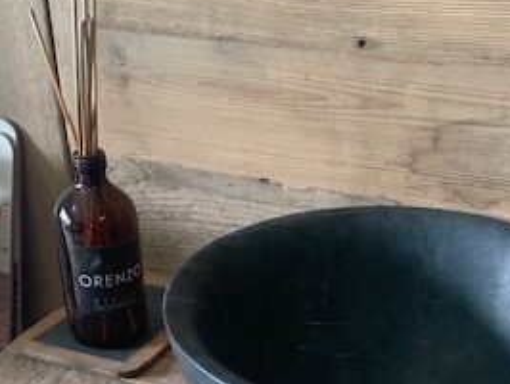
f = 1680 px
The bottle label appears at a camera distance of 47 inches.
To fit around the amber glass bottle, the fingers should spread 2 inches.
To fit around the bottle label, the fingers should spread 2 inches.
Looking through the camera, the reed diffuser is about 47 inches away.
The longest side of the amber glass bottle is approximately 5 inches.
